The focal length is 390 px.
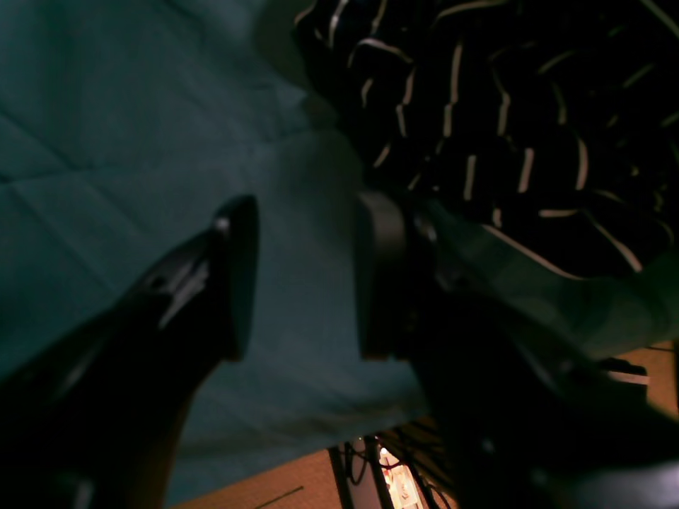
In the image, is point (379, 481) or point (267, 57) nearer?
point (267, 57)

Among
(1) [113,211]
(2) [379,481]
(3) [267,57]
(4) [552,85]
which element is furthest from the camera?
(2) [379,481]

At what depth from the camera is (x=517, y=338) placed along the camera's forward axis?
6.7cm

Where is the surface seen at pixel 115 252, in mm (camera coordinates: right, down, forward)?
(-136, -1, 225)

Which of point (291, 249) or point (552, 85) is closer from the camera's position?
point (552, 85)

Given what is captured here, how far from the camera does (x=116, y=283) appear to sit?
0.720ft

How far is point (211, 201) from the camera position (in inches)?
9.44

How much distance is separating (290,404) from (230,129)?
0.180 metres

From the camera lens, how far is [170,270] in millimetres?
81

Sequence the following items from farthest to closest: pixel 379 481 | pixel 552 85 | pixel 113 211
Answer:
1. pixel 379 481
2. pixel 113 211
3. pixel 552 85

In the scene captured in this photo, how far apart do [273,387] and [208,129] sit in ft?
0.564

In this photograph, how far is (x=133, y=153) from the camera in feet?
0.803

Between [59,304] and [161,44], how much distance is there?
0.630 ft

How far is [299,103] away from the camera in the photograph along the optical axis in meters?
0.265

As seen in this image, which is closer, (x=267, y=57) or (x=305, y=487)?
(x=267, y=57)

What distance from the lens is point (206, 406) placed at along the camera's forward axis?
8.19 inches

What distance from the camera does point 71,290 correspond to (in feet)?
0.709

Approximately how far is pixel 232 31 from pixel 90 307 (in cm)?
21.5

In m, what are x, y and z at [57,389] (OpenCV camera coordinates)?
(-0.041, 0.020, 0.054)

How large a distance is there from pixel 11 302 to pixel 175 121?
14.8 cm

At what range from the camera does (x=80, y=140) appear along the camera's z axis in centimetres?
24.4

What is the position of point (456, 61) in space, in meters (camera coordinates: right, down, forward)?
(0.060, -0.101, 0.204)

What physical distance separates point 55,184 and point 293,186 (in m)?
0.151
